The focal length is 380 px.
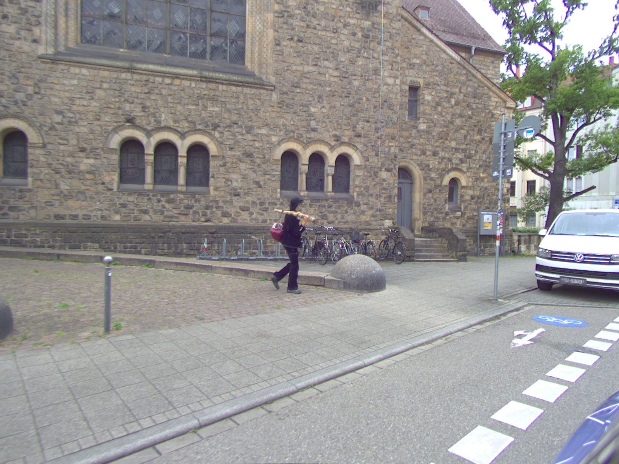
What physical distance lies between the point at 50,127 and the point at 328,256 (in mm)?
9154

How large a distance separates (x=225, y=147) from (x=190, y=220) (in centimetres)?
265

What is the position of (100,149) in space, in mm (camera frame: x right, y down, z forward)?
(-6473, -2475, 11572)

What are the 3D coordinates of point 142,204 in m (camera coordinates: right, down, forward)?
(-5.33, -0.84, 12.00)

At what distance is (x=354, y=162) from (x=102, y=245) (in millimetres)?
9060

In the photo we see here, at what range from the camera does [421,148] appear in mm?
16474

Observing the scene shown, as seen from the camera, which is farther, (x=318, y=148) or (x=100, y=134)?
(x=318, y=148)

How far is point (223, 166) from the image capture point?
1282 cm

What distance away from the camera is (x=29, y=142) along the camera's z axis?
10.9 metres

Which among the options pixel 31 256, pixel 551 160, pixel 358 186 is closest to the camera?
pixel 31 256

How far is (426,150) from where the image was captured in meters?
16.6

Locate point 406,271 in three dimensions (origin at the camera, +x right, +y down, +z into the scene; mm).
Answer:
(2734, 1081, 11026)

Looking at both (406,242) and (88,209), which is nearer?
(88,209)

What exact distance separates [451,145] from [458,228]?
4.17m

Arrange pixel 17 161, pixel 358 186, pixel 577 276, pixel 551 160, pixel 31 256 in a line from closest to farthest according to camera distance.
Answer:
pixel 577 276, pixel 31 256, pixel 17 161, pixel 358 186, pixel 551 160

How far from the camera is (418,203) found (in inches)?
653

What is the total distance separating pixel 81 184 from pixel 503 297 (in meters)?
11.8

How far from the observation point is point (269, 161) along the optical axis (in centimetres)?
1332

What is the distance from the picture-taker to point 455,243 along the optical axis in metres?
14.7

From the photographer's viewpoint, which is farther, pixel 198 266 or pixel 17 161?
pixel 17 161

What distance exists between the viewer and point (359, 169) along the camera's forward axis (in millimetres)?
14397

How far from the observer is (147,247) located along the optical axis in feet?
39.4

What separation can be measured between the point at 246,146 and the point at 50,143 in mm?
5962
